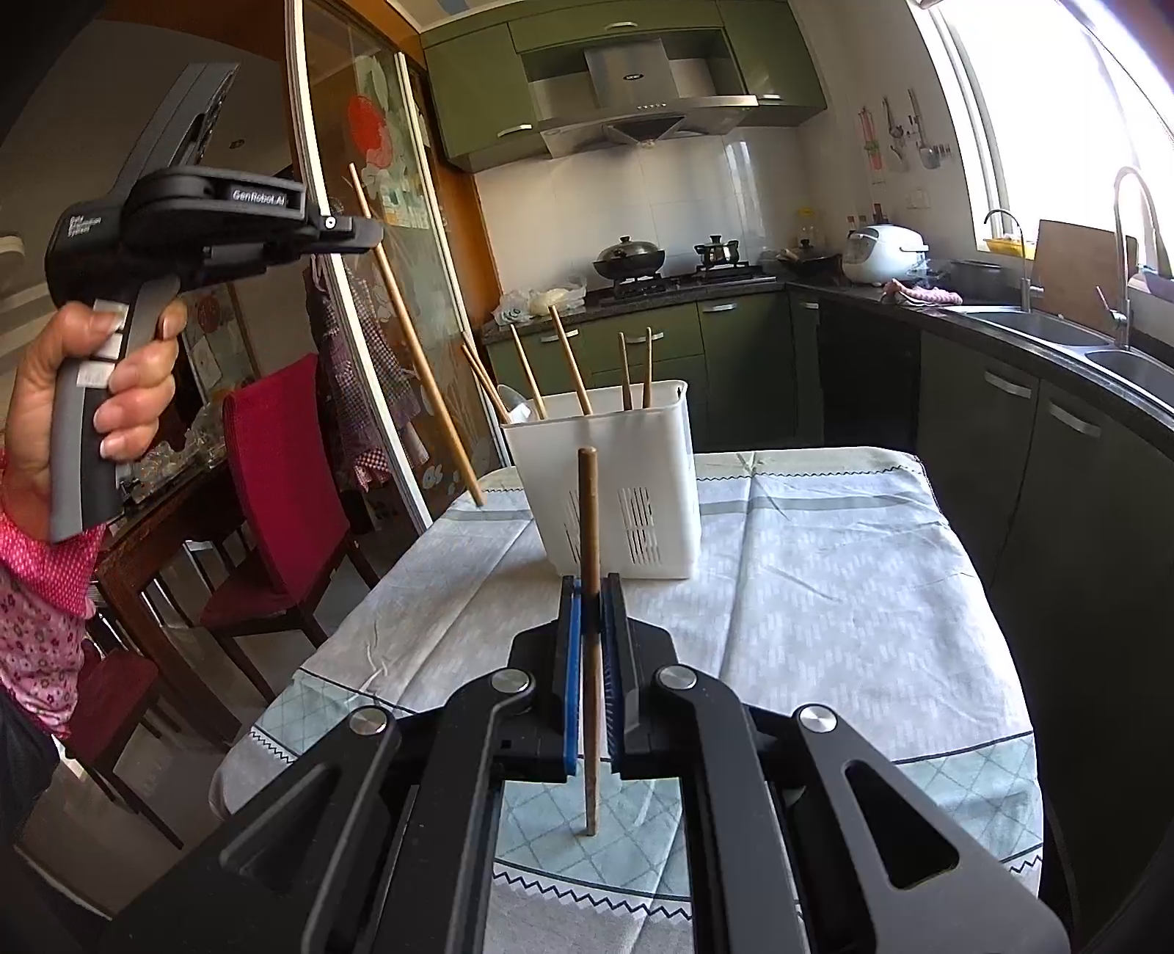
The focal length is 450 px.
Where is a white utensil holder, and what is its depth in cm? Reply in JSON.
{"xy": [650, 518], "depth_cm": 35.2}
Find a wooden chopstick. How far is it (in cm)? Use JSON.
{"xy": [585, 402], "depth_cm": 32.8}
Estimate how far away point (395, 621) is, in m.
0.411
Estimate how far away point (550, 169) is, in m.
1.871
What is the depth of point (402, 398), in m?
1.195
